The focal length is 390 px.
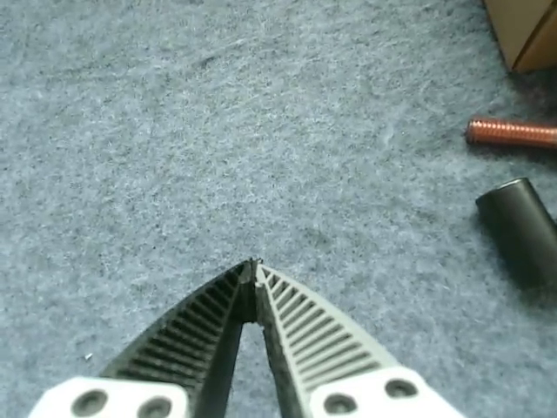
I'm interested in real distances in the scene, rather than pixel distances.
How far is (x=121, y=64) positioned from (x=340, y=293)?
0.150 meters

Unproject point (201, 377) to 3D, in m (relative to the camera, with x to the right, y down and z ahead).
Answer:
(-0.016, 0.035, 0.082)

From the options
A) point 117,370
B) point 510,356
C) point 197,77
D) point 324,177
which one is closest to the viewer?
point 117,370

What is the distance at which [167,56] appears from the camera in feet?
0.617

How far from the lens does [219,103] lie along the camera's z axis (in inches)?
6.92

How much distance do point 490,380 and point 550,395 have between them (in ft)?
0.060

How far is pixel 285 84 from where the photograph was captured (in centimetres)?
17.1

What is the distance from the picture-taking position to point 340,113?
16.2cm

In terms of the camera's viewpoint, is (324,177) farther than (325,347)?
Yes

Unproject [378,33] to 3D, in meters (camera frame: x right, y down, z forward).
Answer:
(0.042, -0.074, 0.167)

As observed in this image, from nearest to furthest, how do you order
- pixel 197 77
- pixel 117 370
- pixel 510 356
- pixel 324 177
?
pixel 117 370
pixel 510 356
pixel 324 177
pixel 197 77

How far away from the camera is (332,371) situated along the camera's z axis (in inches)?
3.22

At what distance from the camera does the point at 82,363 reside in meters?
0.160

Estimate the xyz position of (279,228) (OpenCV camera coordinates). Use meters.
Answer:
(0.001, 0.008, 0.156)

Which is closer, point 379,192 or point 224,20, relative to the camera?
point 379,192

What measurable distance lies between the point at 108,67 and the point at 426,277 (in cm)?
17.4

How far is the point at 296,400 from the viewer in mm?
77

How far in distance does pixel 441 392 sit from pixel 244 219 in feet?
0.307

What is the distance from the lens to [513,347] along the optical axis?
13.0cm

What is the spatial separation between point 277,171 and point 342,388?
101 mm

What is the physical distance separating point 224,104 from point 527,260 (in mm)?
130

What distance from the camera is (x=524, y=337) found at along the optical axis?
130 mm
